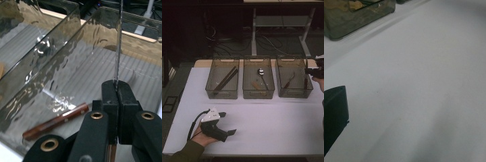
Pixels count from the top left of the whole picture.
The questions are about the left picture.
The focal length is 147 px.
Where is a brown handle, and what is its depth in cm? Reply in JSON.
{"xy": [57, 121], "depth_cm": 21.2}
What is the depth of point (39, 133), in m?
0.21
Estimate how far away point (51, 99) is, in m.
0.25
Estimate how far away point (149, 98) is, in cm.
24.7
